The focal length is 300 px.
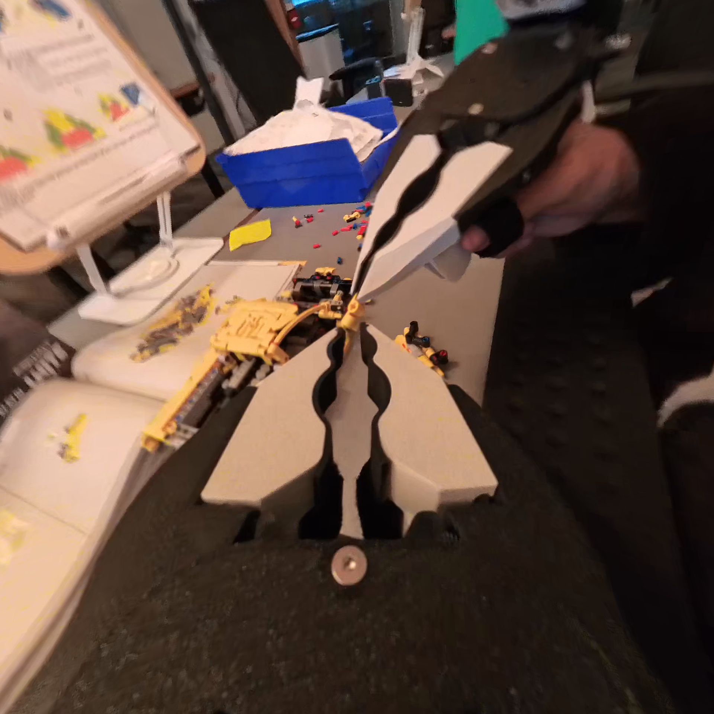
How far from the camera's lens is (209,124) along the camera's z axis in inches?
139.97

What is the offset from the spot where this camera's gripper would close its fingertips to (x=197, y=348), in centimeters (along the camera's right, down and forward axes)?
(-17.6, 0.5, 17.8)

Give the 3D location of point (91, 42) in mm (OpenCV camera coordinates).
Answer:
(-335, -397, 378)

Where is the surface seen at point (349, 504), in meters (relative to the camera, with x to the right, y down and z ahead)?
(-0.006, 0.106, 0.216)

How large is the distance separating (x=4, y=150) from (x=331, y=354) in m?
0.468

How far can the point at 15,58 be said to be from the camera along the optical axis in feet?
1.075

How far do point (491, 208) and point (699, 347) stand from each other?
19.7 cm

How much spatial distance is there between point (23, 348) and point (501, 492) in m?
0.507

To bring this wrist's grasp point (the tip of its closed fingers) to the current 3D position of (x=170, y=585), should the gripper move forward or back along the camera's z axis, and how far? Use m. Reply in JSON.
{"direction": "back", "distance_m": 0.105}

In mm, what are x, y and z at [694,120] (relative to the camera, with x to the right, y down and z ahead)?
(197, -138, 175)

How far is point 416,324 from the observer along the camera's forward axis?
0.283 metres

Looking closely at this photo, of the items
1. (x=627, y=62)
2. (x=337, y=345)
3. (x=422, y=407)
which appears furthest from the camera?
(x=627, y=62)

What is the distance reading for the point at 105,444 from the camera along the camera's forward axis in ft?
0.860

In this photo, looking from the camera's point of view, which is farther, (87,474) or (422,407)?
(87,474)

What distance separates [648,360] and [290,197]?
0.587 m

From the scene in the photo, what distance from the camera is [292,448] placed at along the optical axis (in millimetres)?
75

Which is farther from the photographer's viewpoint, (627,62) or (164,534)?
(627,62)

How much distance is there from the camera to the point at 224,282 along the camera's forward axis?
456mm

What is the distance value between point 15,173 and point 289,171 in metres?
0.348

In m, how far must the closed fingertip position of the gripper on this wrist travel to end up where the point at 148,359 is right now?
0.286

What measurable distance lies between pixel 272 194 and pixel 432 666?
2.219 ft

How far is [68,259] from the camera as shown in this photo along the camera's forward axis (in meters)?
2.469

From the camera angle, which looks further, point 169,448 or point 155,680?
point 169,448

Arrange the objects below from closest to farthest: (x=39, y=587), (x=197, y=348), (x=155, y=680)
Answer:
(x=155, y=680), (x=39, y=587), (x=197, y=348)

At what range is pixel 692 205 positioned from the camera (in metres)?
0.192

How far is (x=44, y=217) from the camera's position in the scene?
331 mm

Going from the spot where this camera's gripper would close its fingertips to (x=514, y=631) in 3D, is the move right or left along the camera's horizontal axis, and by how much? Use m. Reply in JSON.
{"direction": "right", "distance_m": 0.022}
